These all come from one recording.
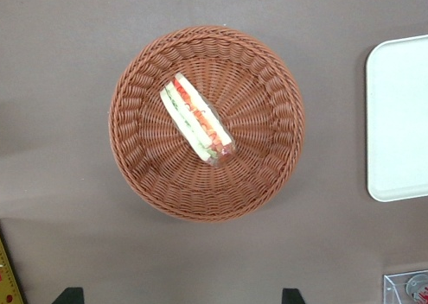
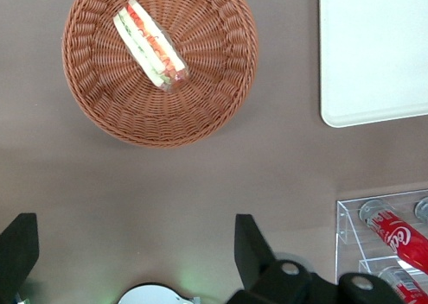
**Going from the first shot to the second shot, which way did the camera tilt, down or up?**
down

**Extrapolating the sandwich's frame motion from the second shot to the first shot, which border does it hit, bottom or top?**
bottom

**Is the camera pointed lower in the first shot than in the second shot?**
no

